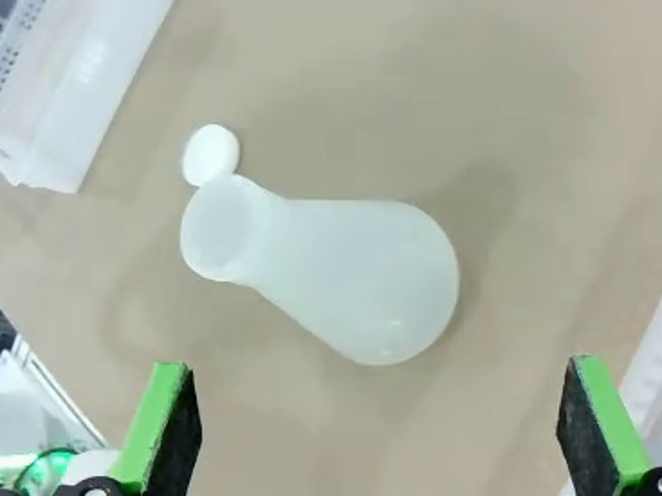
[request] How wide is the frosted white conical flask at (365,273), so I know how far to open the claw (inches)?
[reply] 2.7 in.
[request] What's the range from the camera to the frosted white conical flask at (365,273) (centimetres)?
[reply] 32.9 cm.
